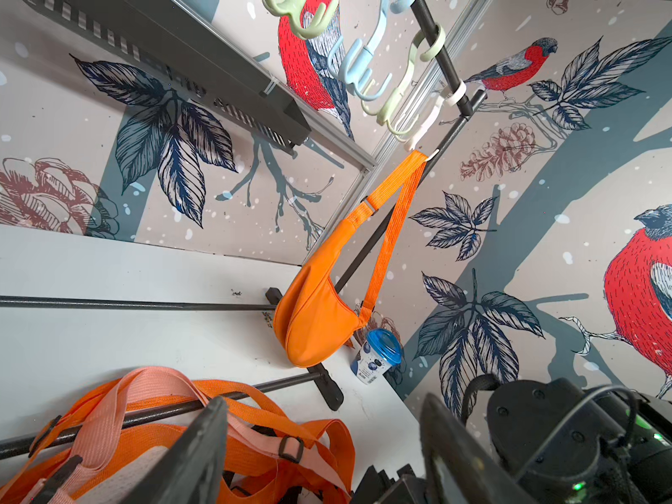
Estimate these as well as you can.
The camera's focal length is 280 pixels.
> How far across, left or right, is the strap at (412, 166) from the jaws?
5.9 inches to the right.
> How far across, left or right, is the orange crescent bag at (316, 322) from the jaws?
0.3 inches to the left.
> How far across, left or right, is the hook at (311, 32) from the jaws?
0.4 inches to the left.
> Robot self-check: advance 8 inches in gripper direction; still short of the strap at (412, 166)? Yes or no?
Yes.
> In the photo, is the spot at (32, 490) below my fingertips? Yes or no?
Yes.
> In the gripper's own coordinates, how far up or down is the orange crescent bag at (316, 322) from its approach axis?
9.5 inches down.
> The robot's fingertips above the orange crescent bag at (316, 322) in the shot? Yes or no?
No.
